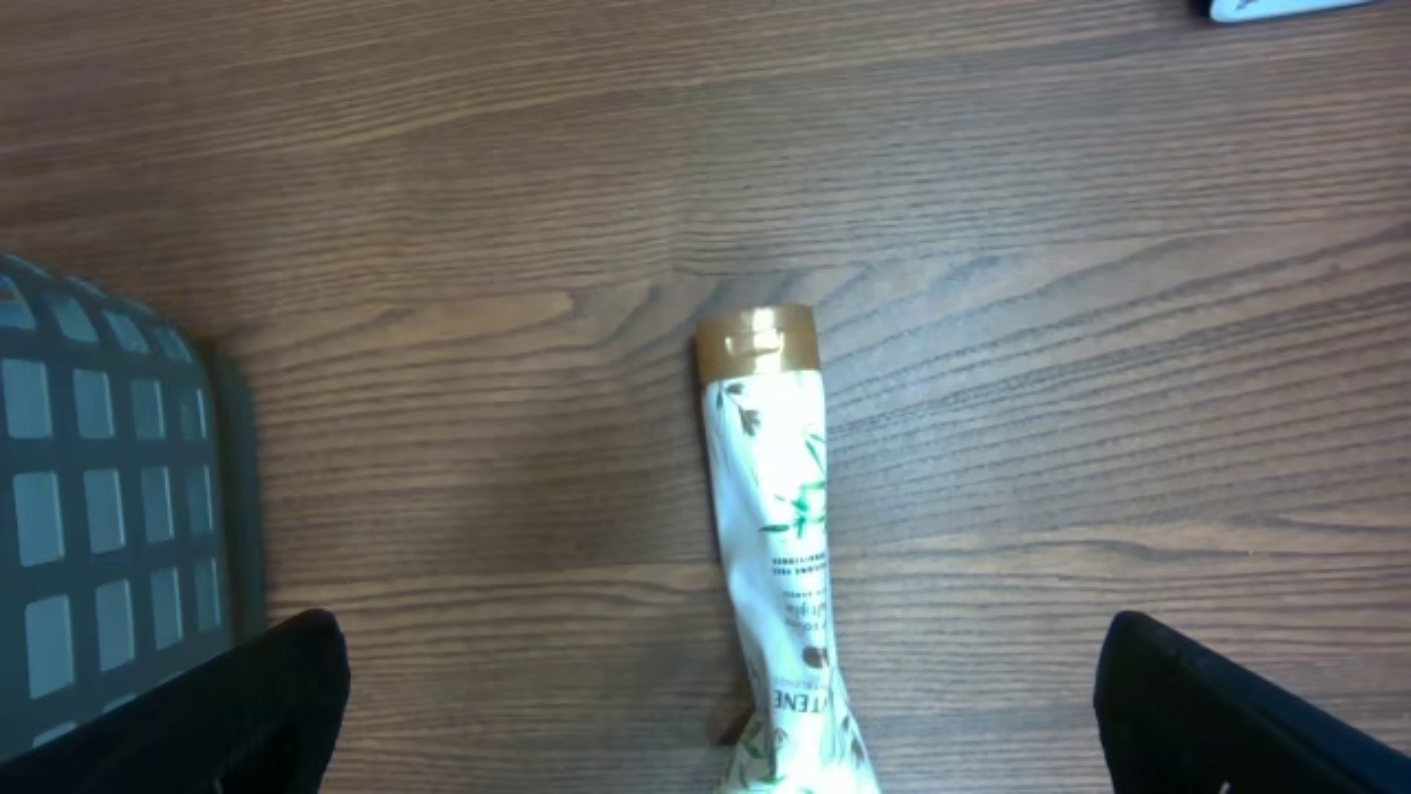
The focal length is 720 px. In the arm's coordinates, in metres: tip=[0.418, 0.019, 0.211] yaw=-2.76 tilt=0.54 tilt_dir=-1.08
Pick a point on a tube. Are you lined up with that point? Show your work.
Tube: pixel (801, 750)
Going straight down, the gripper lands at: (735, 527)
Gap right in the picture ≈ 0.024 m
Gap up in the picture ≈ -0.077 m
Picture right, in the arm's axes = (cos(yaw), sin(yaw)) = (cos(-2.76), sin(-2.76)) = (-0.928, -0.372)
Picture up, in the arm's axes = (-sin(yaw), cos(yaw)) = (0.372, -0.928)
Move = gap right × picture right + gap up × picture up = 0.024 × (-0.928, -0.372) + (-0.077) × (0.372, -0.928) = (-0.051, 0.063) m
Target = tip + move = (0.418, 0.019) + (-0.051, 0.063) = (0.367, 0.082) m
Distance to move = √((-0.051)² + 0.063²) = 0.081 m
Lined up (within 0.02 m)? 0.081 ≥ 0.02, so no
